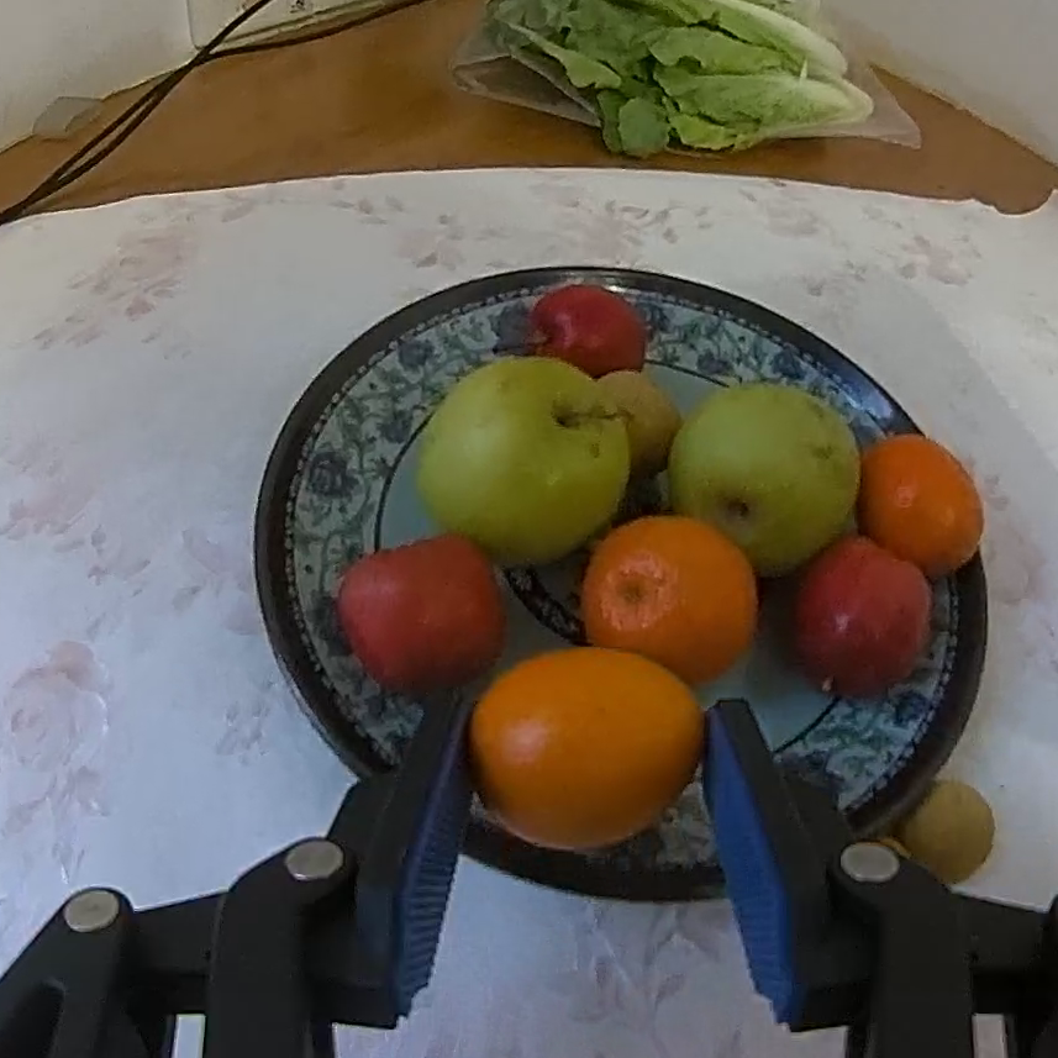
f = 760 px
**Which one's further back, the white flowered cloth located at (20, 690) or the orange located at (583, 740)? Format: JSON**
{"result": "white flowered cloth"}

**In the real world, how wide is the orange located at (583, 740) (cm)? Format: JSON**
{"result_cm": 3.4}

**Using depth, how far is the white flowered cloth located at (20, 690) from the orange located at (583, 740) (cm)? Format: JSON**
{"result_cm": 13.6}

